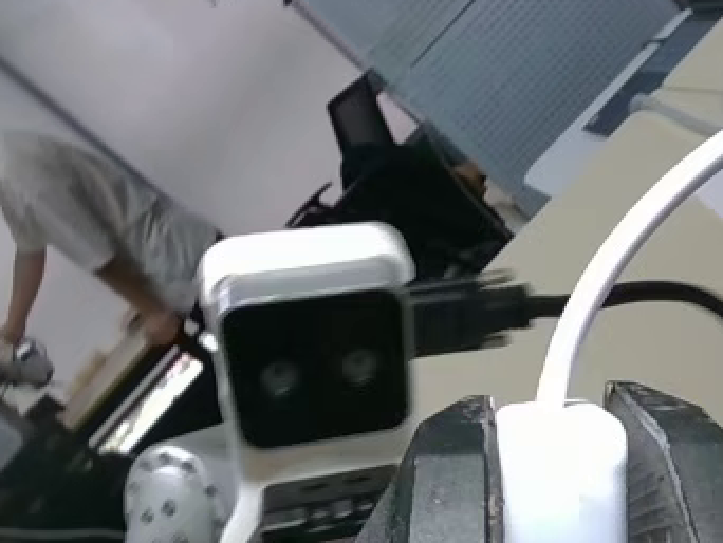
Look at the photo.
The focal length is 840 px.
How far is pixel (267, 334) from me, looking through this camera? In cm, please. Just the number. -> 18.7
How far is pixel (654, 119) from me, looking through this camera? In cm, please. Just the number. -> 66.7
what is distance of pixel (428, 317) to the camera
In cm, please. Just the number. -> 20.7
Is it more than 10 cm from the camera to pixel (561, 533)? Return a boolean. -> false
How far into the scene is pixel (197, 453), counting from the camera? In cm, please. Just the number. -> 33.2
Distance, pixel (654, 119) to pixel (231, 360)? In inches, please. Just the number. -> 22.3
